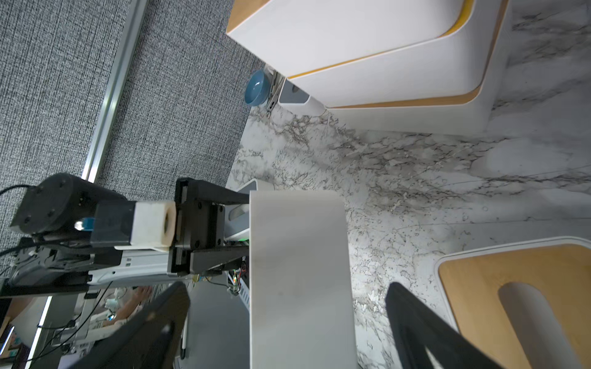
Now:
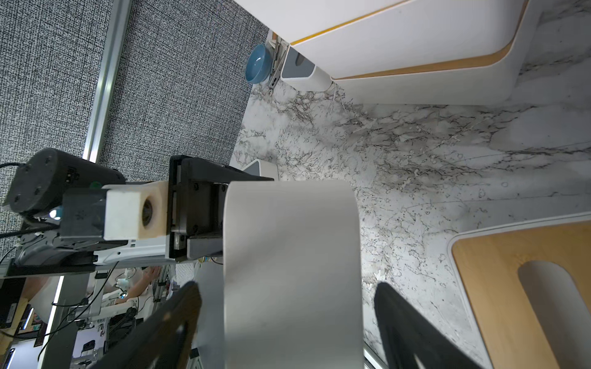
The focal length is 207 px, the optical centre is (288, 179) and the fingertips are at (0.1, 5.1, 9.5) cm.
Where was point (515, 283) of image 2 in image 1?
[496, 304]
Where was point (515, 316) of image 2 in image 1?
[498, 336]
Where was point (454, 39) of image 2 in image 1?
[430, 82]
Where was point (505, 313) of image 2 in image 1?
[489, 333]
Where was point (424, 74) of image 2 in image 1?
[406, 108]
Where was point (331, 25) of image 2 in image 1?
[321, 66]
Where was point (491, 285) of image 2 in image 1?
[475, 305]
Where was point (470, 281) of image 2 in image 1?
[456, 302]
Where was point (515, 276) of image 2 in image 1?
[496, 297]
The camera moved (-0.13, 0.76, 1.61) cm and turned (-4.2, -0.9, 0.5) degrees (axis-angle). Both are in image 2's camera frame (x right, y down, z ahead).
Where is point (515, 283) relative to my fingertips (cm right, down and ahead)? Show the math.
Same point in image 1: (496, 304)
Lens distortion: small
With the camera's turn undone = (496, 304) rotated by (4.2, 0.9, -0.5) degrees = (495, 284)
Shift in x = 495 − 515 = -20 px
Pixels from centre = 495 − 288 = 207 px
Depth = (focal length × move right − pixels from centre × move ahead) / shift = (207 × (-0.13) − 207 × 1.61) / (-20) = (-26.91 − 333.27) / (-20) = -360.18 / (-20) = 18.0 cm
Right of the camera ≈ 19.8 cm
Down from the camera ≈ 8.5 cm
From the fingertips = (right, down, depth) − fingertips = (19.8, 8.5, 18.0) − (0.1, 5.1, 9.5) = (19.7, 3.4, 8.5) cm
Between the fingers? no
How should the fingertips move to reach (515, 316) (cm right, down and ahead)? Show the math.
Same point in image 1: (498, 336)
Lens distortion: small
With the camera's turn undone = (498, 336) rotated by (4.2, 0.9, -0.5) degrees = (495, 314)
Shift in x = 495 − 515 = -20 px
Pixels from centre = 495 − 288 = 207 px
Depth = (focal length × move right − pixels from centre × move ahead) / shift = (207 × (-0.13) − 207 × 1.61) / (-20) = (-26.91 − 333.27) / (-20) = -360.18 / (-20) = 18.0 cm
Right of the camera ≈ 19.8 cm
Down from the camera ≈ 11.2 cm
From the fingertips = (right, down, depth) − fingertips = (19.8, 11.2, 18.0) − (0.1, 5.1, 9.5) = (19.7, 6.1, 8.5) cm
Between the fingers? no
